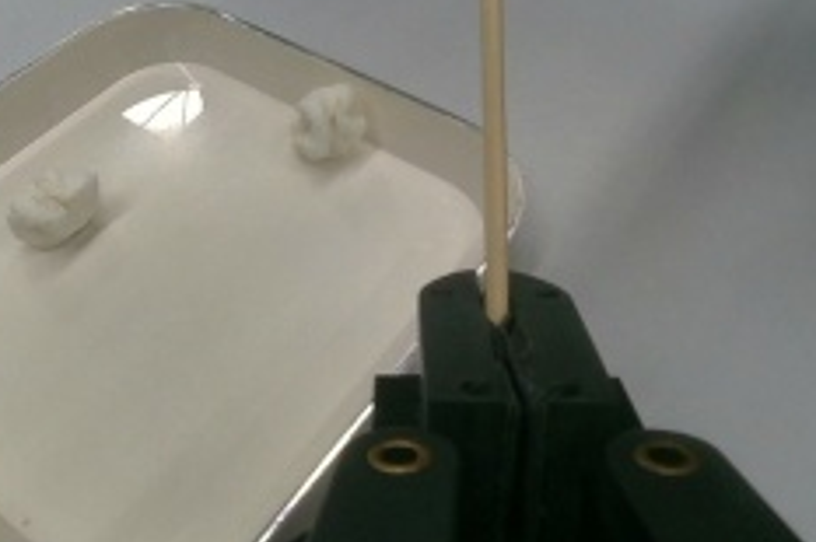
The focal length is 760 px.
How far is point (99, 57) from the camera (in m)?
0.232
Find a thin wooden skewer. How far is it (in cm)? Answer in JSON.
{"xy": [488, 295], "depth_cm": 9.7}
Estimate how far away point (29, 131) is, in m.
0.221
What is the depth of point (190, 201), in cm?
21.0
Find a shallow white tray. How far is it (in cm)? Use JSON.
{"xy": [96, 393], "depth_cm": 17.5}
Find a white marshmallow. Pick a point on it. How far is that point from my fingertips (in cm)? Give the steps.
Where the fingertips would meet: pixel (479, 337), depth ≈ 11.2 cm
White marshmallow: pixel (57, 204), depth ≈ 19.1 cm
Forward = object depth - fingertip depth = 19.1 - 11.2 = 7.9 cm
Right of the fingertips ≈ -9.9 cm
Down from the fingertips ≈ -2.9 cm
Straight-line distance = √(forward² + right² + down²) = √(7.9² + (-9.9)² + (-2.9)²) = 13.0 cm
